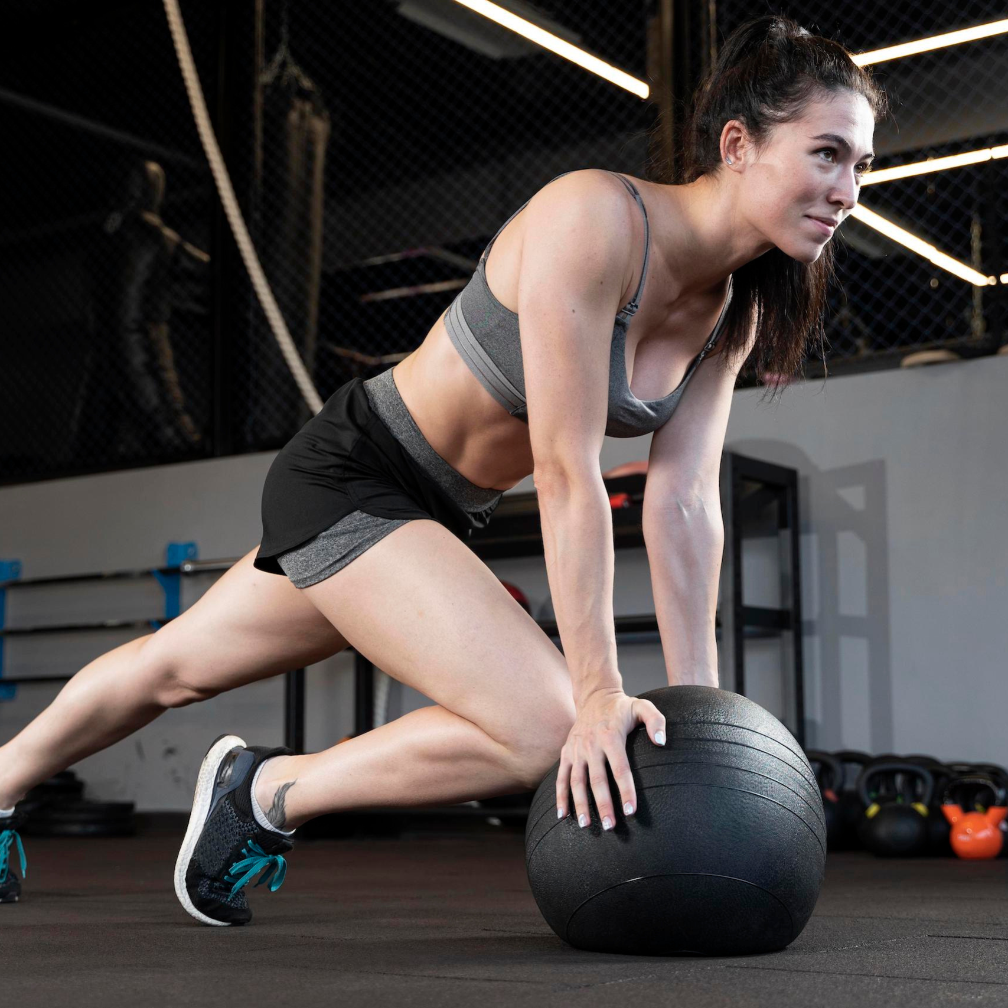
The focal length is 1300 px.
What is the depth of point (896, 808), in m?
3.08
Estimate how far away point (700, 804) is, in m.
1.27
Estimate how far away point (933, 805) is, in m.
3.13
